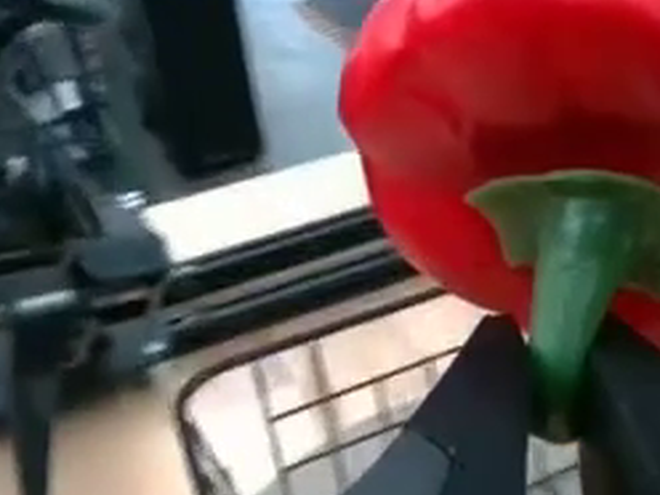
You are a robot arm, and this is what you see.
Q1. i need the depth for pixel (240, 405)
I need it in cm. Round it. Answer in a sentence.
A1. The depth of pixel (240, 405) is 52 centimeters.

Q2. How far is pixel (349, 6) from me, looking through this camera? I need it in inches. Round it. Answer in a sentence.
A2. Pixel (349, 6) lies at roughly 145 inches from the camera.

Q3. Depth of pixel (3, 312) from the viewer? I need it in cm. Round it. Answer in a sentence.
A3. The camera sees pixel (3, 312) at a depth of 33 centimeters.

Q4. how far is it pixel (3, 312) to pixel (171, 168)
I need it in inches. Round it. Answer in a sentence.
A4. Going straight from pixel (3, 312) to pixel (171, 168) covers 95 inches.

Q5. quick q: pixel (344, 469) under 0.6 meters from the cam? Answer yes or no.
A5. Yes.

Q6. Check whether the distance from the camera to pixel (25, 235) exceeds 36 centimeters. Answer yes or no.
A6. Yes.

